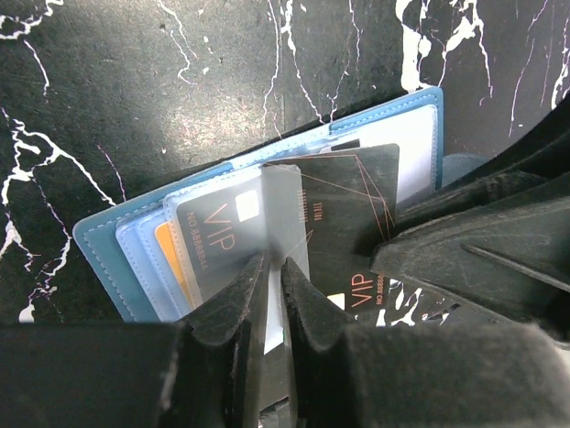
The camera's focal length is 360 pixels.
nearer to lens (point (391, 146) / point (254, 325)): point (254, 325)
nearer to lens (point (32, 279) / point (476, 255)): point (32, 279)
nearer to lens (point (179, 210) / point (447, 127)): point (179, 210)
point (207, 30) camera distance: 11.1 cm
distance between point (391, 146) and point (32, 279): 14.1 cm
